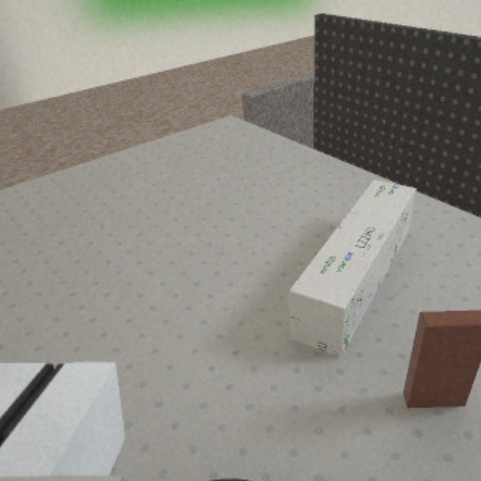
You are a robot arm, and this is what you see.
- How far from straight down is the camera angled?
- about 55 deg
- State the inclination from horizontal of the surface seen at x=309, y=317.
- about 90 deg
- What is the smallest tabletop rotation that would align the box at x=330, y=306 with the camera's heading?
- about 36 deg
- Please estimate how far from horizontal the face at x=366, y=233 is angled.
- about 0 deg
